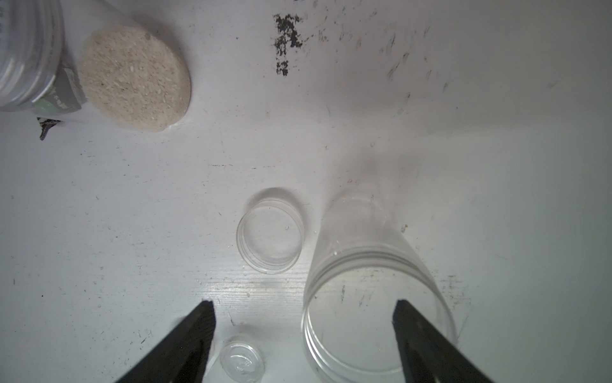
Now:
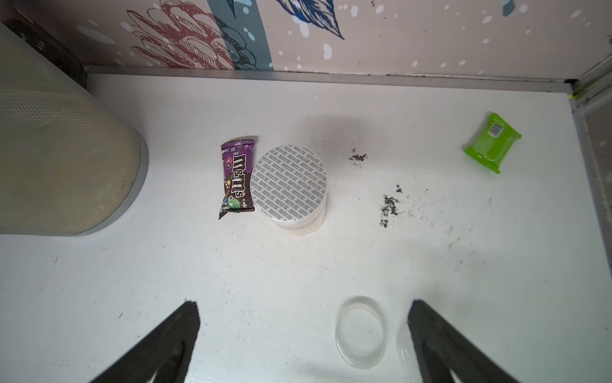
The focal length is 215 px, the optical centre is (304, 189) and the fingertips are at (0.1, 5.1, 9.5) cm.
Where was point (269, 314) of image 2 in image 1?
[164, 240]
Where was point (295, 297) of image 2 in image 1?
[186, 213]
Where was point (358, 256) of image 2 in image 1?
[254, 134]
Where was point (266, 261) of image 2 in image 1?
[136, 178]
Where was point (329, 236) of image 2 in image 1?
[206, 116]
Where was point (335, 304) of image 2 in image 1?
[237, 208]
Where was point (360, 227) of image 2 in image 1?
[248, 87]
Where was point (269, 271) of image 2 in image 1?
[145, 189]
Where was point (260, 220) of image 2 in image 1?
[108, 124]
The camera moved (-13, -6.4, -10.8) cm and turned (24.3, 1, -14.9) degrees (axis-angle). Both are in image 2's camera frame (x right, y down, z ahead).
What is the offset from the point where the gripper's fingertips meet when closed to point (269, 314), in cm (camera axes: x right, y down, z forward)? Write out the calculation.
Match in image 1: (164, 240)
Lens distortion: small
Without the rotation = (164, 240) rotated by (-24.3, -1, 14.9) degrees = (110, 304)
Disparity in x = 110 - 269 = -159 px
Pixels from centre = 110 - 304 = -194 px
Depth = (focal length · move right - pixels from centre · move ahead) / disparity = (215 · (-13) - (-194) · (-10.8)) / (-159) = (-2795 - 2095.2) / (-159) = -4890.2 / (-159) = 30.8 cm
Right of the camera ≈ -5.0 cm
Down from the camera ≈ 16.8 cm
From the fingertips = (right, down, depth) - fingertips = (-5.0, 16.8, 30.8) - (0.1, 5.1, 9.5) = (-5.1, 11.7, 21.3) cm
Would closing now pinch that exact spot? no
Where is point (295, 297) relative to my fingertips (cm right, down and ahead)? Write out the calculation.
Match in image 1: (186, 213)
Lens distortion: small
Without the rotation = (186, 213) rotated by (-24.3, -1, 14.9) degrees = (152, 277)
Disparity in x = 152 - 295 = -143 px
Pixels from centre = 152 - 304 = -152 px
Depth = (focal length · move right - pixels from centre · move ahead) / disparity = (215 · (-13) - (-152) · (-10.8)) / (-143) = (-2795 - 1641.6) / (-143) = -4436.6 / (-143) = 31.0 cm
Right of the camera ≈ -1.3 cm
Down from the camera ≈ 14.6 cm
From the fingertips = (right, down, depth) - fingertips = (-1.3, 14.6, 31.0) - (0.1, 5.1, 9.5) = (-1.4, 9.5, 21.5) cm
Would closing now pinch that exact spot? no
